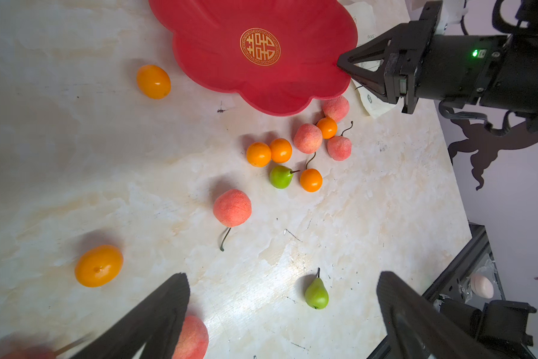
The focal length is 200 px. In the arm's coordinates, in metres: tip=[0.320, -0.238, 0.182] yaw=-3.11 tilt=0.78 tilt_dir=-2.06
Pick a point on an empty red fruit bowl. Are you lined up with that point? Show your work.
Empty red fruit bowl: at (209, 46)
Spot straight below the gripper: (216, 242)
Offset right in the image: about -0.026 m
Offset up in the image: about 0.224 m
Image right, in the arm's axes = (cos(yaw), sin(yaw)) = (cos(-3.11), sin(-3.11)) = (-1.000, -0.032)
Image up, in the arm's axes = (-sin(yaw), cos(yaw)) = (0.032, -1.000)
Move = offset right * image right + offset up * image up = -0.026 * (-1.000, -0.032) + 0.224 * (0.032, -1.000) = (0.033, -0.223) m
Target = tip + move = (0.320, -0.238) + (0.033, -0.223) = (0.353, -0.461) m
Distance to move = sqrt(0.033^2 + (-0.223)^2) = 0.225 m
Lined up (within 0.02 m)? 0.225 >= 0.02, so no
